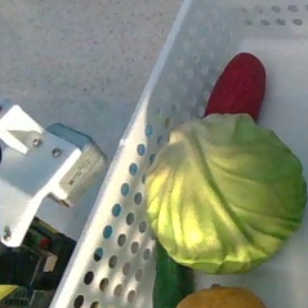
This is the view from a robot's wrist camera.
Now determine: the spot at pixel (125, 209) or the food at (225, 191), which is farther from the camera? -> The spot at pixel (125, 209), I'd say.
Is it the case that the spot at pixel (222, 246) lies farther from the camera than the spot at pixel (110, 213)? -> nope
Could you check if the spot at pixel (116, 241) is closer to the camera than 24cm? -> nope
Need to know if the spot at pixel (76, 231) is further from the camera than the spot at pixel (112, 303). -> yep
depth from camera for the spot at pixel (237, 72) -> Looks like 38.1cm.
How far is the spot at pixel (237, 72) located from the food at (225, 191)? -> About 13.1cm apart.
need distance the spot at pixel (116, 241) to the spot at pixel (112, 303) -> The distance is about 3.9cm.
